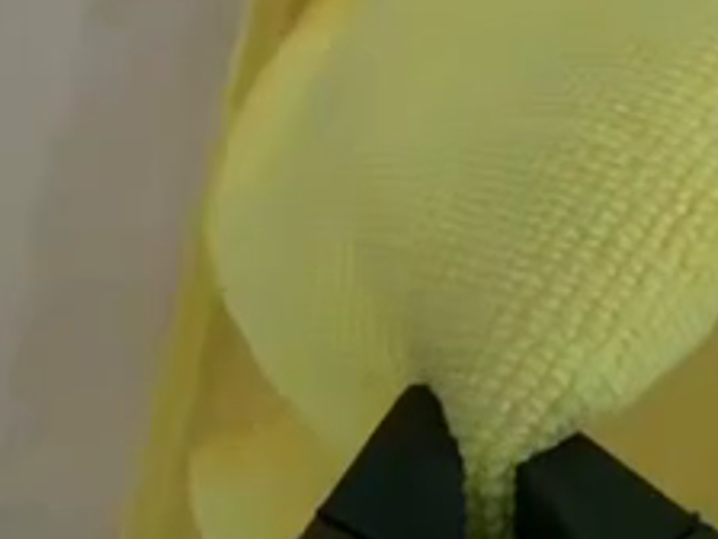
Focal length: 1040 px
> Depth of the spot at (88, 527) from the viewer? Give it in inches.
10.2
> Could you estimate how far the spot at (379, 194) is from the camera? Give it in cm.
10.6
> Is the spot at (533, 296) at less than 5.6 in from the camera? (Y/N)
Y
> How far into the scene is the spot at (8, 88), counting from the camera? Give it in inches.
9.8
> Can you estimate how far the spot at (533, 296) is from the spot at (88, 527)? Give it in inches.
7.9
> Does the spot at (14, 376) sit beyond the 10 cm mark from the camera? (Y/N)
Y
